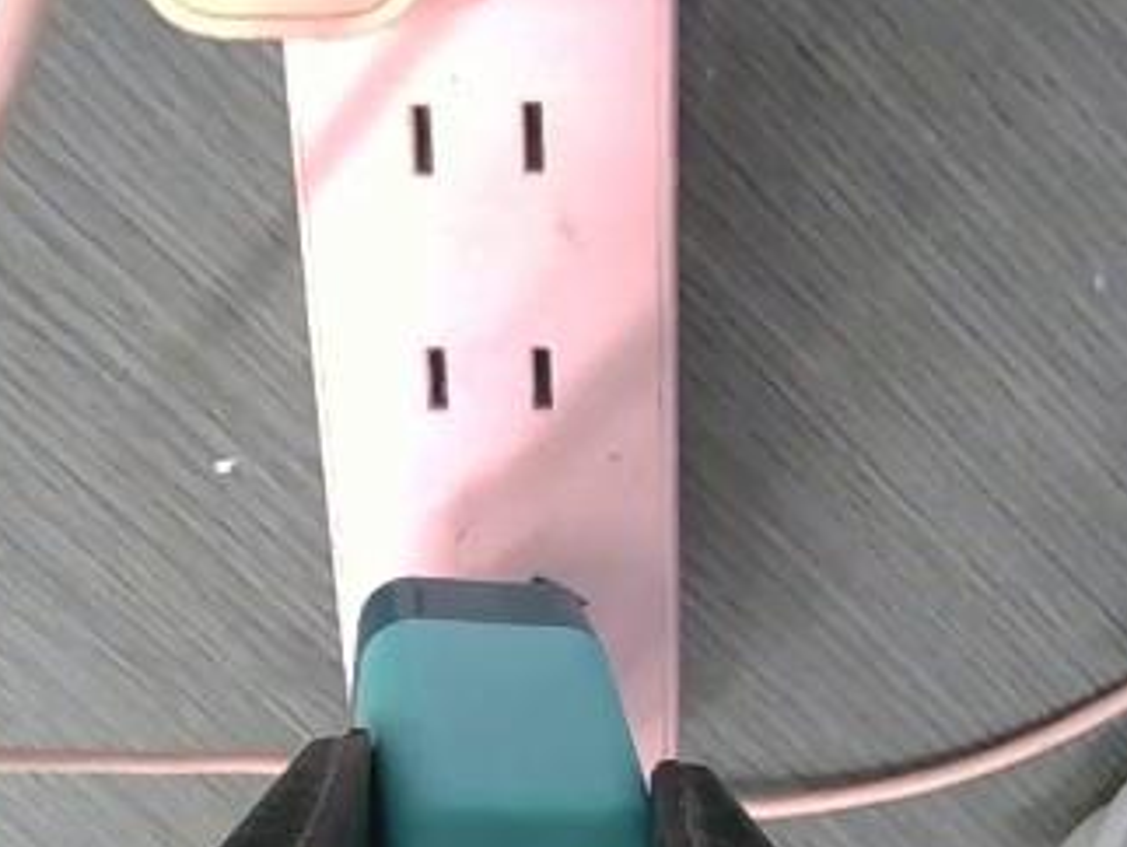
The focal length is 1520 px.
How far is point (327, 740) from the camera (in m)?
0.144
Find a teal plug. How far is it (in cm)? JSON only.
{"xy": [512, 799], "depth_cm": 13.2}
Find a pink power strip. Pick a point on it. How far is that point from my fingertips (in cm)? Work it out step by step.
Where the fingertips would meet: at (515, 782), depth ≈ 14.9 cm
Pink power strip: at (481, 124), depth ≈ 17.1 cm
Forward = object depth - fingertip depth = 17.1 - 14.9 = 2.2 cm
Right of the fingertips ≈ -0.4 cm
Down from the fingertips ≈ -7.2 cm
Straight-line distance = sqrt(forward^2 + right^2 + down^2) = sqrt(2.2^2 + (-0.4)^2 + (-7.2)^2) = 7.5 cm
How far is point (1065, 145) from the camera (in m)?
0.188
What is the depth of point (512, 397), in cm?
18.3
